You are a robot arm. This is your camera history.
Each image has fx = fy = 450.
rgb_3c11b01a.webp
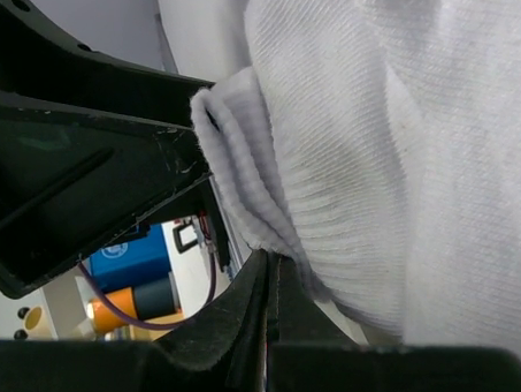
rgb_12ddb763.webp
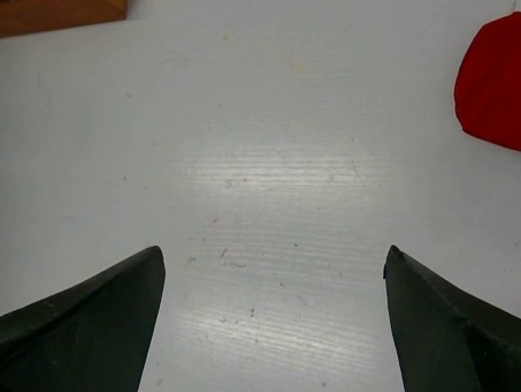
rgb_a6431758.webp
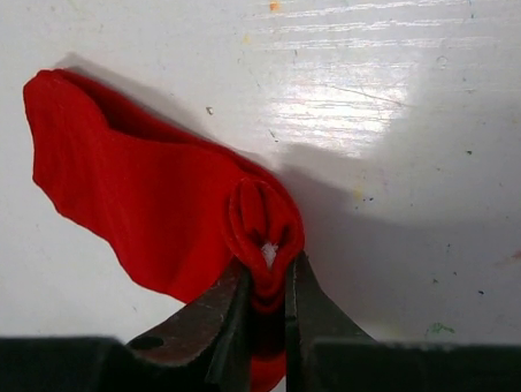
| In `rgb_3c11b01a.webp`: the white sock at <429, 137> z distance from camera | 8 cm |
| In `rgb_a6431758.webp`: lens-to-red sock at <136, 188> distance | 17 cm |
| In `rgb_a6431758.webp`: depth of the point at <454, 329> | 14 cm |
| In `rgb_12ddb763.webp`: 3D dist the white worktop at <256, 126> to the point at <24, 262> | 29 cm |
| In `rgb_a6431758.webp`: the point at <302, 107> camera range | 13 cm |
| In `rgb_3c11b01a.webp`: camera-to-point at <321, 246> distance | 12 cm |
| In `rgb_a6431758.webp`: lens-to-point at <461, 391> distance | 3 cm |
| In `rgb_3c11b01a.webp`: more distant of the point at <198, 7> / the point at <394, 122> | The point at <198, 7> |
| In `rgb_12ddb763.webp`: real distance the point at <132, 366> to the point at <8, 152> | 45 cm |
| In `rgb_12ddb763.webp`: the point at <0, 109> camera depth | 50 cm |
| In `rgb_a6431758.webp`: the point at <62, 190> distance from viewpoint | 22 cm |
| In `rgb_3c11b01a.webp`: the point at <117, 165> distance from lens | 15 cm |
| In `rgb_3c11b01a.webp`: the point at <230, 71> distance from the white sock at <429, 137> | 17 cm |
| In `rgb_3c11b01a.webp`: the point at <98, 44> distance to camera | 66 cm |
